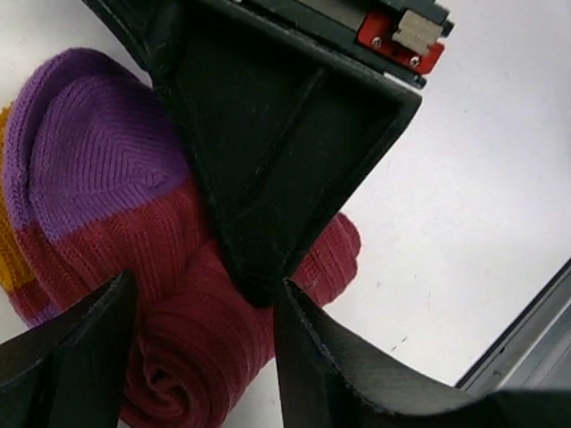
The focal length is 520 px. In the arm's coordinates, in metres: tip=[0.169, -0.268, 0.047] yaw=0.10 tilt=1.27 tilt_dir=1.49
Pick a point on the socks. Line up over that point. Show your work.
Socks: at (186, 355)
Spot straight below the gripper: (194, 290)
Offset right in the picture ~ -0.004 m
Offset up in the picture ~ -0.020 m
Picture right, in the arm's axes = (cos(yaw), sin(yaw)) = (cos(0.10), sin(0.10)) = (0.995, 0.100)
Picture up, in the arm's axes = (-sin(yaw), cos(yaw)) = (-0.100, 0.995)
Move = offset right * picture right + offset up * picture up = -0.004 * (0.995, 0.100) + (-0.020) * (-0.100, 0.995) = (-0.002, -0.020) m
New position = tip + move = (0.169, -0.268) + (-0.002, -0.020) = (0.167, -0.288) m
Length of the move = sqrt((-0.002)**2 + (-0.020)**2) = 0.02010 m
Lined up before the move (within 0.02 m)? 0.02010 >= 0.02, so no
